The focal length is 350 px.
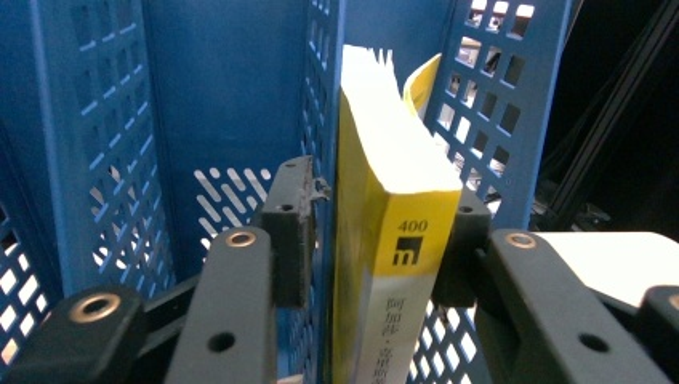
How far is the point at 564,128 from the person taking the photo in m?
1.510

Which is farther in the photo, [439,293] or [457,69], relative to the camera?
[457,69]

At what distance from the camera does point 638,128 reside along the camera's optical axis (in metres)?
1.239

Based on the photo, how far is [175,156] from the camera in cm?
21.4

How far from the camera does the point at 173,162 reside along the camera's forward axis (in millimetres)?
216

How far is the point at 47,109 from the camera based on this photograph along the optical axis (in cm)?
9.7

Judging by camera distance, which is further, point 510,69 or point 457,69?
point 457,69

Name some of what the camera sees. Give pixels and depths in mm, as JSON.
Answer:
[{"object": "thick yellow book", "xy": [396, 240], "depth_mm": 75}]

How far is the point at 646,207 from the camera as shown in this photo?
1.264 metres

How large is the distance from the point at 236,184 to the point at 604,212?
5.317ft

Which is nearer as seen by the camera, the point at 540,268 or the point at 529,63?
the point at 540,268

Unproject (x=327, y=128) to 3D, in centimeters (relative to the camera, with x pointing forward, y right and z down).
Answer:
(10.6, -0.4, -1.9)

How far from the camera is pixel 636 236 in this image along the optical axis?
485 millimetres

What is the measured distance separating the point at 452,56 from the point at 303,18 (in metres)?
0.086

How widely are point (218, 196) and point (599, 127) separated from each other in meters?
1.521

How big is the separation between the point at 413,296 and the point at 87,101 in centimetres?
12.4

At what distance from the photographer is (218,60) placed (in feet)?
0.622

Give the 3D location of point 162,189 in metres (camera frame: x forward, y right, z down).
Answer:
(0.210, -0.107, -0.002)
